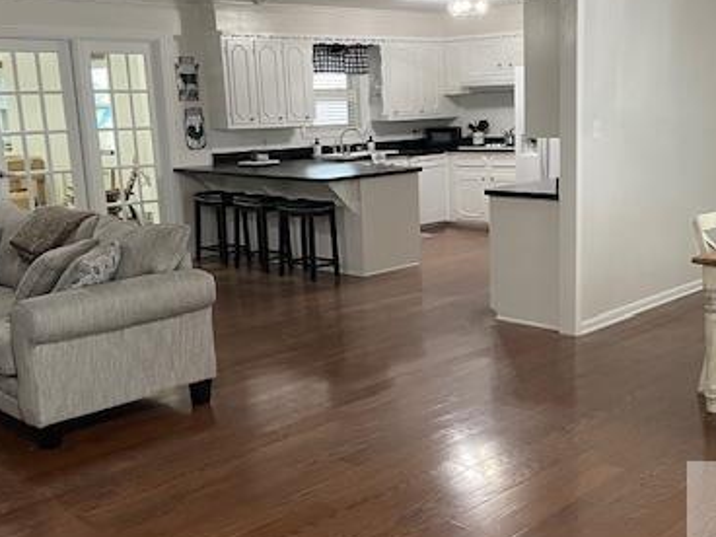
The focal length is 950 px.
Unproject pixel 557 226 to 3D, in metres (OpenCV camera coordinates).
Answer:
(1.17, -0.24, 5.49)

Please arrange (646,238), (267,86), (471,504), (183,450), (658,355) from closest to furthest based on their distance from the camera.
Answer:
(471,504)
(183,450)
(658,355)
(646,238)
(267,86)

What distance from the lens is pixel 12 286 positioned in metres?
5.26

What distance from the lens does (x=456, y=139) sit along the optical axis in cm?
1047

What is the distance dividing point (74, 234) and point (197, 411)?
1186 mm

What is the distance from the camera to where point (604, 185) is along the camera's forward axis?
18.0 feet

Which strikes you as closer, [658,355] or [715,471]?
[715,471]

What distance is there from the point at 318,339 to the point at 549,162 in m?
3.91

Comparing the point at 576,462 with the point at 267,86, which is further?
the point at 267,86

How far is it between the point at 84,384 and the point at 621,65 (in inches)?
136

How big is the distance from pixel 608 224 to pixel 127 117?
4454 mm

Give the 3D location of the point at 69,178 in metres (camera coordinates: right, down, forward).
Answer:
(-2.33, -0.73, 7.92)

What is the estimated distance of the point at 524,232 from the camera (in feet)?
18.6

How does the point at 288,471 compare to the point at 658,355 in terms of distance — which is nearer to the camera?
the point at 288,471

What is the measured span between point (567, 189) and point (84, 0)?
4.42 meters

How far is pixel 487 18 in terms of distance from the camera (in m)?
10.1

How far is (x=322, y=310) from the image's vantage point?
6490 millimetres

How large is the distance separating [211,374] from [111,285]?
0.66 metres

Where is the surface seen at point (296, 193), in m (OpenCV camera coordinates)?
(-0.50, -0.62, 7.94)

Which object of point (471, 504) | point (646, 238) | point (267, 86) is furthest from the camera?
point (267, 86)

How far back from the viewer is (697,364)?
4787mm

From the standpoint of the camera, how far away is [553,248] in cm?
553

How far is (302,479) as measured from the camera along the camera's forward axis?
3.62 metres
